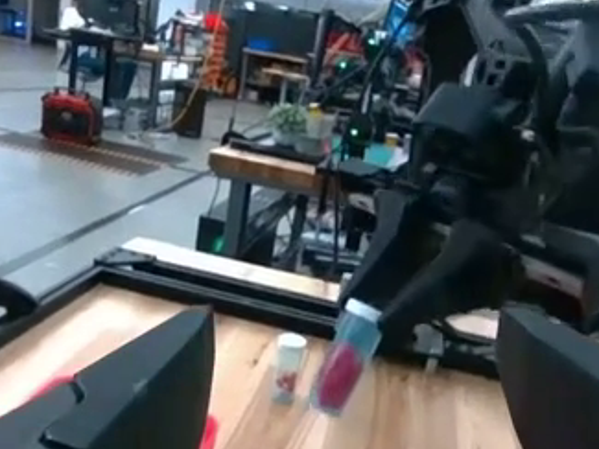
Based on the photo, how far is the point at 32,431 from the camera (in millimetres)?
62

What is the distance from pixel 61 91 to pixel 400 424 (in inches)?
204.81

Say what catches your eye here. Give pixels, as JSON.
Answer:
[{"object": "clear medicine bottle", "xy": [347, 356]}]

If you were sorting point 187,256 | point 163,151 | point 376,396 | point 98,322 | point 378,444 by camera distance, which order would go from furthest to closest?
point 163,151 > point 187,256 > point 98,322 > point 376,396 > point 378,444

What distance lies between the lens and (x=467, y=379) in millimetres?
687

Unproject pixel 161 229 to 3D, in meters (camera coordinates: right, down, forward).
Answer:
(-0.839, 0.029, 3.653)

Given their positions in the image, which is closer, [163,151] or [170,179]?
[170,179]

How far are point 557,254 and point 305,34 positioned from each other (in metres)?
4.968

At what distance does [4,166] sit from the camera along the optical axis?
14.553 feet

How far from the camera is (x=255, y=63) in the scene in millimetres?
5261

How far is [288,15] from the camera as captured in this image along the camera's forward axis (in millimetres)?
4992

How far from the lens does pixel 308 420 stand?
1.851 ft

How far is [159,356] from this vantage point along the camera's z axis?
8.2cm

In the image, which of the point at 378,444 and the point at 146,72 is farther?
the point at 146,72

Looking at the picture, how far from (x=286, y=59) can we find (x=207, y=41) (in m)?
0.694

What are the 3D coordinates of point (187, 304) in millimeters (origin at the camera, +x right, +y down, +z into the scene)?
(-143, 102, 762)

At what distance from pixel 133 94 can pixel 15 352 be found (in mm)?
5201

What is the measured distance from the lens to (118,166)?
4.971m
